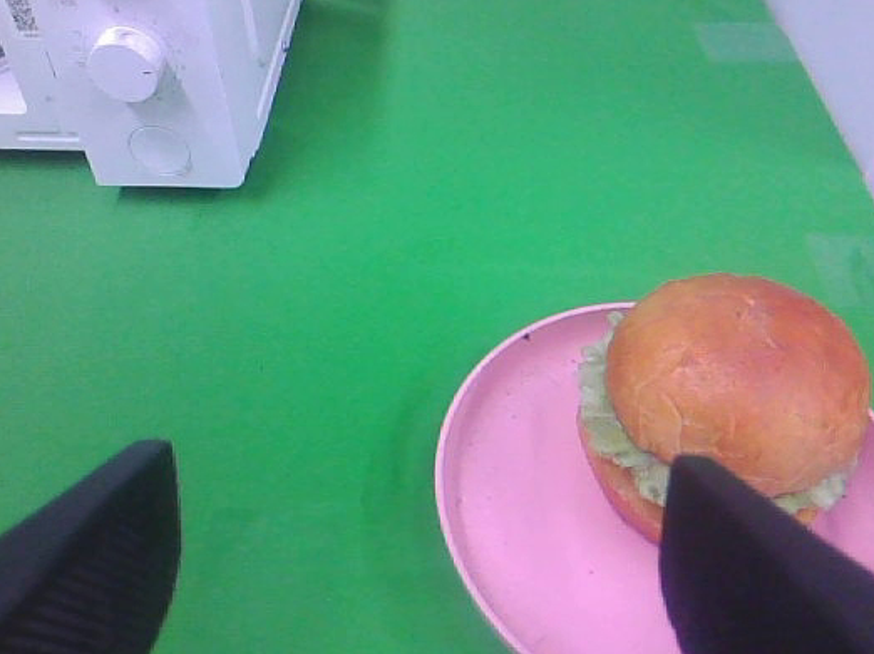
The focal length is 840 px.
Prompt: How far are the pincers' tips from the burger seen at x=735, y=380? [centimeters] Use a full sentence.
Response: The straight-line distance between the gripper tips and the burger seen at x=735, y=380 is 19.6 cm.

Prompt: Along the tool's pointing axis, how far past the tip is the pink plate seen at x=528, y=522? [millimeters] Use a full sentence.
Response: The axial distance from the jaws to the pink plate seen at x=528, y=522 is 207 mm.

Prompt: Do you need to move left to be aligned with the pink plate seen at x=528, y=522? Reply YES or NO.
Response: NO

